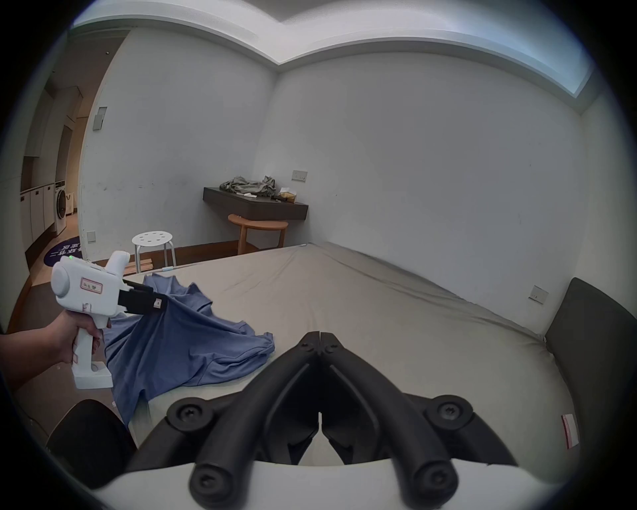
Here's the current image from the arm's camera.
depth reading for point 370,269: 1143 mm
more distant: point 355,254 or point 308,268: Point 355,254
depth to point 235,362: 349 mm
